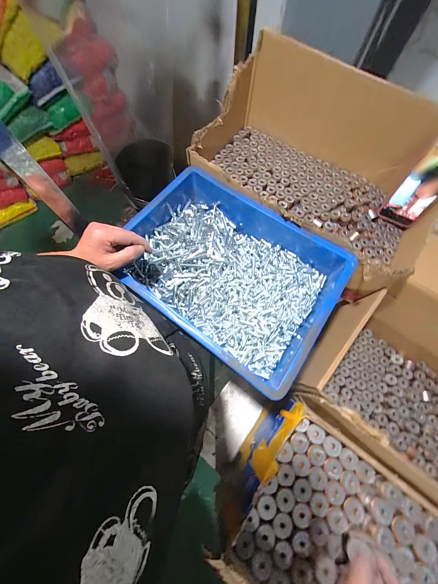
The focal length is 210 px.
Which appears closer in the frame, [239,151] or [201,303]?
[201,303]

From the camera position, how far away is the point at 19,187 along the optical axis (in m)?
1.376

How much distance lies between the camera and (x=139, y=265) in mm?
467

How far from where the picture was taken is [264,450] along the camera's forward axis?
16.91 inches

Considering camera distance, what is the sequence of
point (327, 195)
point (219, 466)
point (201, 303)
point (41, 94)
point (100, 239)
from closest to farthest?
point (100, 239) → point (201, 303) → point (327, 195) → point (219, 466) → point (41, 94)

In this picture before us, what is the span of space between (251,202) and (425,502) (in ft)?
2.080

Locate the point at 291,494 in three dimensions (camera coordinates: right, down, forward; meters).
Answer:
(0.134, 0.374, 0.387)

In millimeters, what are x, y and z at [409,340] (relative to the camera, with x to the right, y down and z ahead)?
(499, 127, 548)

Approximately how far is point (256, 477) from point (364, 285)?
16.97 inches

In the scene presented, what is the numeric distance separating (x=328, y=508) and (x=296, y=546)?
0.081 meters

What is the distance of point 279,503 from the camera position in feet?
1.260

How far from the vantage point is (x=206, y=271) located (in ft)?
1.473

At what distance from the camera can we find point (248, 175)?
0.524 metres

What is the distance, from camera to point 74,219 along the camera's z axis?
37.1 centimetres

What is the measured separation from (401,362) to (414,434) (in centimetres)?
16.9

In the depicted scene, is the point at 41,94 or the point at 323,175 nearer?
the point at 323,175

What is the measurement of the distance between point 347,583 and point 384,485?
17.1 cm

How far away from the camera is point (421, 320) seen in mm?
488

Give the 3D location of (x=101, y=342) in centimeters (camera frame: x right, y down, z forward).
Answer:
(-11.2, 4.8, 20.0)

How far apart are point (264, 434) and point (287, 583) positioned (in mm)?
207

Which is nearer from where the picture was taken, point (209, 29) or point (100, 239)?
point (100, 239)

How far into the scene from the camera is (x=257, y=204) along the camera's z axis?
43.4 cm

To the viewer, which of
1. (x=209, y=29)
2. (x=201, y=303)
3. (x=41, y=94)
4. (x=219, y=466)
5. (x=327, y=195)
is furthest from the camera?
(x=41, y=94)
